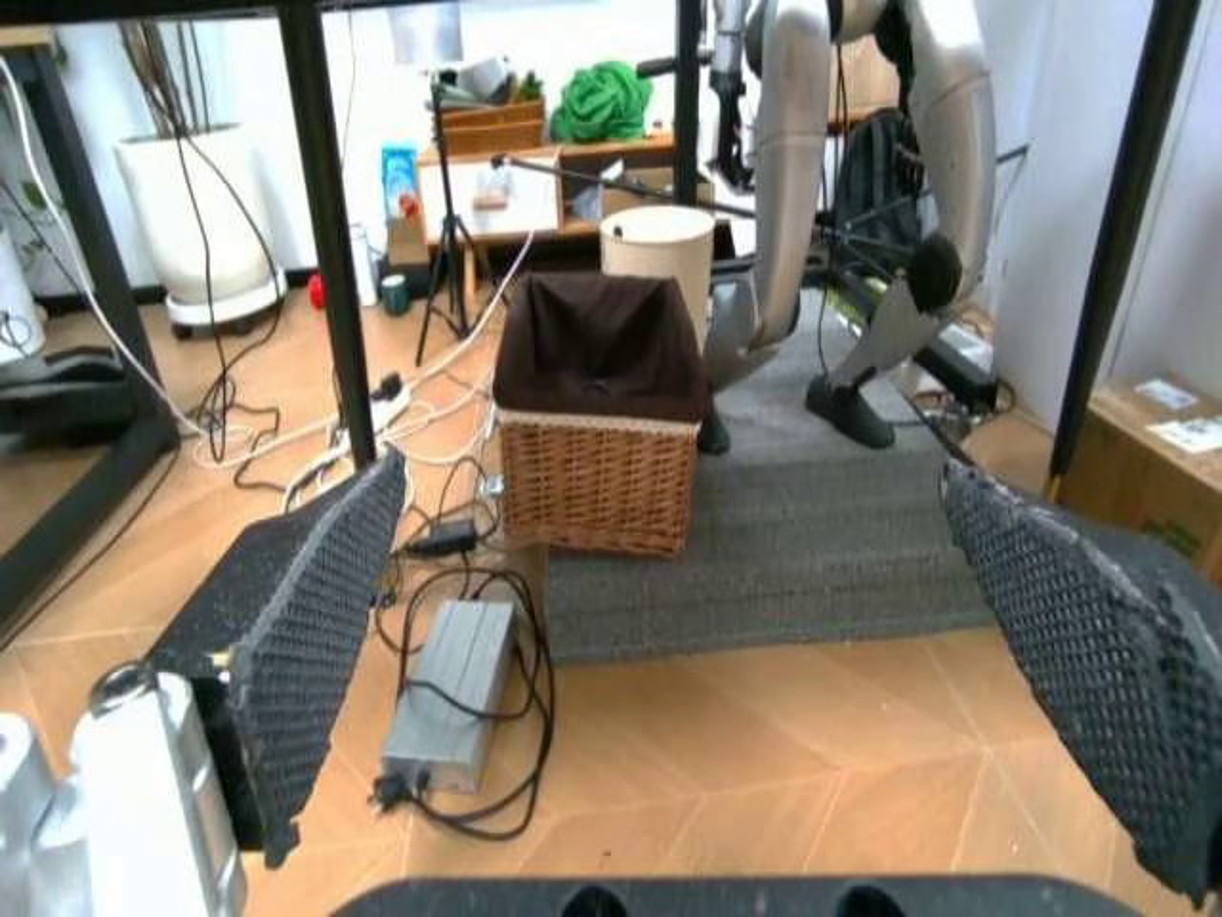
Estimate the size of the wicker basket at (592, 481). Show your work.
Real size: about 28.5 cm
Endpoints: (507, 475), (690, 490)
Size in pixels = sqrt((690 - 507)^2 + (490 - 475)^2) = 184 px
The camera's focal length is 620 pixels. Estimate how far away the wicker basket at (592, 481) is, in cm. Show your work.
Distance = focal length * real size / size in pixels = 620 * 28.5 / 184 = 96.0 cm
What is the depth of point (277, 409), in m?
1.734
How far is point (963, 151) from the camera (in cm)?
91.3
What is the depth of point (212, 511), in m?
1.397
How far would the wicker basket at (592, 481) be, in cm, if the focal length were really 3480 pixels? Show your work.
Distance = focal length * real size / size in pixels = 3480 * 28.5 / 184 = 539.0 cm
